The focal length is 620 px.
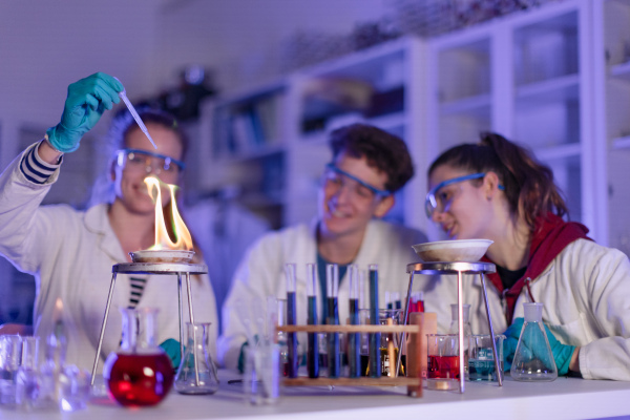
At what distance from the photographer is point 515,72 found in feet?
9.43

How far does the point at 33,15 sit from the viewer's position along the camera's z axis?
2785mm

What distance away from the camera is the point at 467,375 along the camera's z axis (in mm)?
1446

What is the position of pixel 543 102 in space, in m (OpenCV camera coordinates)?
(1.04, -0.49, 2.83)

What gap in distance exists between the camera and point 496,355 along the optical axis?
1371mm

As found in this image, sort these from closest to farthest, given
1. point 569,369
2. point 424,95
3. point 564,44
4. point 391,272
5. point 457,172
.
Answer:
point 569,369 → point 457,172 → point 391,272 → point 564,44 → point 424,95

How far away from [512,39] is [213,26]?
2791 mm

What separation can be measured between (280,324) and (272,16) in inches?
143

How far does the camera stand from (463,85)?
3160 millimetres

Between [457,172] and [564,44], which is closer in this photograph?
[457,172]

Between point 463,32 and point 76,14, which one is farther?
point 76,14

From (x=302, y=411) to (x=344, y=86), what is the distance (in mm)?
2987

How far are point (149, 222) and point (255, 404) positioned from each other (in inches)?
44.7

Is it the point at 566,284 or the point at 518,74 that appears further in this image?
the point at 518,74

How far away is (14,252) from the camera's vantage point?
1760mm

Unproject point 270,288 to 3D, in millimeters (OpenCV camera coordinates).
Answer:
(-165, 289, 2295)

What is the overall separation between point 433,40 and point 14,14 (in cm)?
192

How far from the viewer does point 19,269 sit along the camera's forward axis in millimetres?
1866

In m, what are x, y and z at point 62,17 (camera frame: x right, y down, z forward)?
(-1.39, -1.06, 3.43)

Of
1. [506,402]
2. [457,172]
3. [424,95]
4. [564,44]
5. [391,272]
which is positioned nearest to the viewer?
[506,402]

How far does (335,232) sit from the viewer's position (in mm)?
2326

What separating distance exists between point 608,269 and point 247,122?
3015 millimetres

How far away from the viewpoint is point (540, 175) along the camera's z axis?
1920 millimetres
